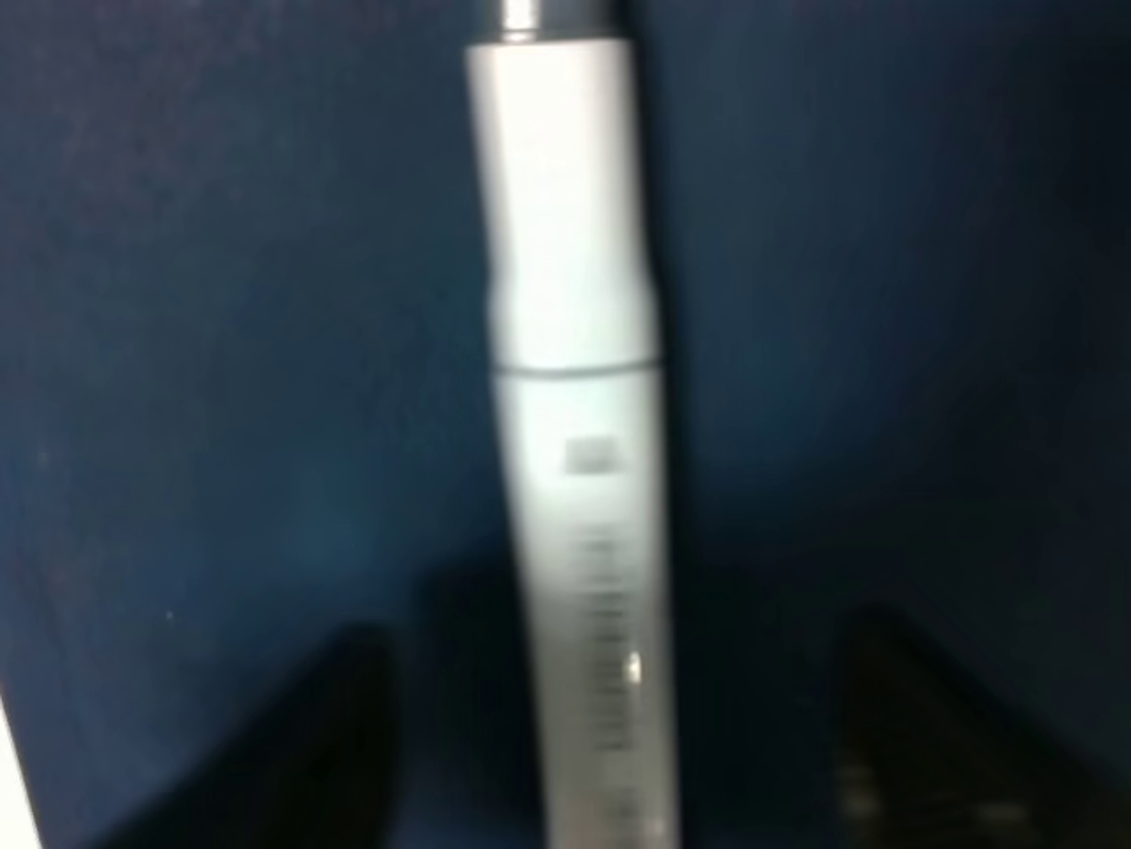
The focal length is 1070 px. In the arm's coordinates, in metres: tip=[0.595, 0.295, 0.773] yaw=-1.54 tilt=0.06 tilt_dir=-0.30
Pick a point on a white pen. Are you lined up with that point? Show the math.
White pen: at (575, 331)
Where the gripper would land: (603, 687)
Error right in the image ≈ -0.003 m
Error up in the image ≈ 0.042 m
Image right, in the arm's axes = (cos(yaw), sin(yaw)) = (cos(-1.54), sin(-1.54)) = (0.031, -1.000)
Image up, in the arm's axes = (-sin(yaw), cos(yaw)) = (1.000, 0.031)
Move = error right · image right + error up · image up = -0.003 · (0.031, -1.000) + 0.042 · (1.000, 0.031) = (0.042, 0.004) m
Target = tip + move = (0.595, 0.295) + (0.042, 0.004) = (0.637, 0.299) m
Length of the move = √(0.042² + 0.004²) = 0.042 m
Lined up (within 0.02 m)? 0.042 ≥ 0.02, so no
